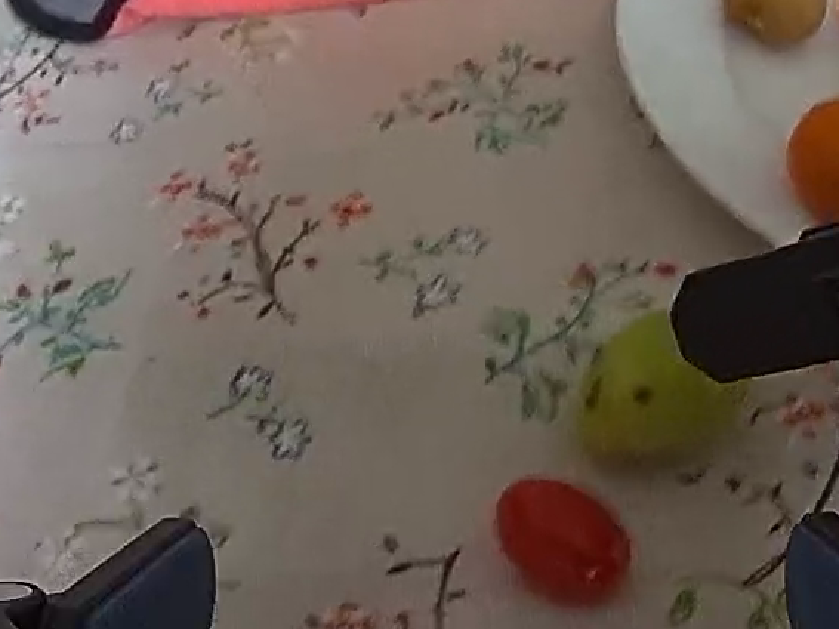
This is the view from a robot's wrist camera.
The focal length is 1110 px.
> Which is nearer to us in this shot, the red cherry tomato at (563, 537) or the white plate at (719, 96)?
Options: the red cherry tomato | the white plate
the red cherry tomato
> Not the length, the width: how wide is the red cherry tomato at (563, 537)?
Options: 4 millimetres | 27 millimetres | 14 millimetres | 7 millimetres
27 millimetres
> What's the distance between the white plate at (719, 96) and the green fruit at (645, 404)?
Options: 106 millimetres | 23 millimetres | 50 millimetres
106 millimetres
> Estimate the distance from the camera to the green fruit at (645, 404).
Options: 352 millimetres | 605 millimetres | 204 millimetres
204 millimetres
